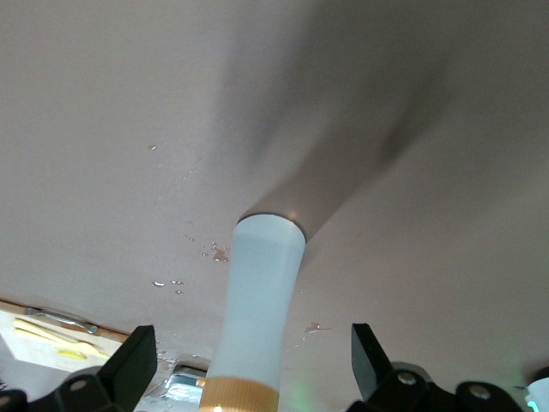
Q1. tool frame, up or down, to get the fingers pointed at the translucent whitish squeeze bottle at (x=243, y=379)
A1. Down.

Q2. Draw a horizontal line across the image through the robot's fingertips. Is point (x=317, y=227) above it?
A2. Yes.

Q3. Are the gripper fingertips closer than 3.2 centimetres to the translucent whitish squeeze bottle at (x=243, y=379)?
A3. No.

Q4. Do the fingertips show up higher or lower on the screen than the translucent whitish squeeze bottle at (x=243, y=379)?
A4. Higher.

